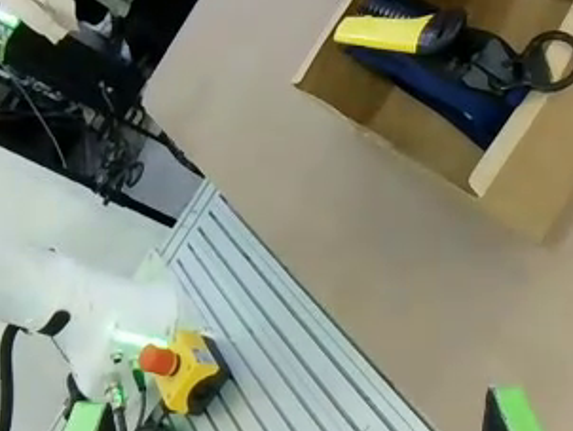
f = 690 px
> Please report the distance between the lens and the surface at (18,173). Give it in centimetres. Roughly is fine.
Approximately 113 centimetres
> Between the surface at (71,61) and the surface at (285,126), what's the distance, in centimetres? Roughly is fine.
Approximately 240 centimetres
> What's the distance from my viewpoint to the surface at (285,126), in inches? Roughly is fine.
Approximately 28 inches
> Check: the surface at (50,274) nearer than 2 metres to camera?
Yes
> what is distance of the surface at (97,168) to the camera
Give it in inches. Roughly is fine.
Approximately 127 inches
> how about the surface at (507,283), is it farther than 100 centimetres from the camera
No
